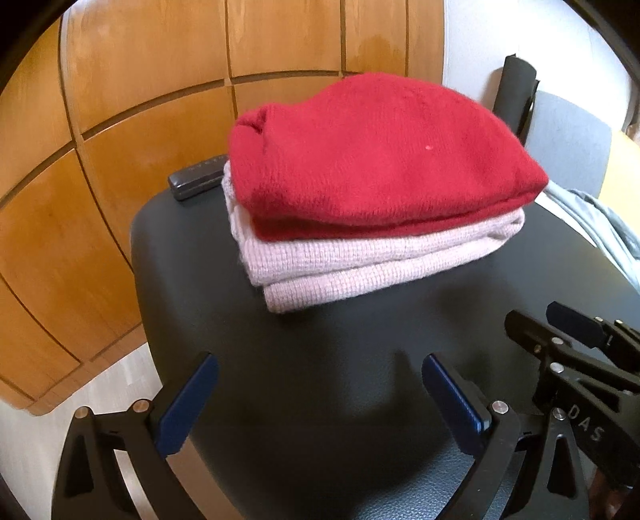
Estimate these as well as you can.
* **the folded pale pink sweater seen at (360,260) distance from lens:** 5.5 in
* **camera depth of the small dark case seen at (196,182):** 10.9 in
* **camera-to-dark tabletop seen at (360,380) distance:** 4.7 in
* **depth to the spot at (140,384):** 25.1 in
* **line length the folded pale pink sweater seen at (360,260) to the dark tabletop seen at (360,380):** 2.6 in
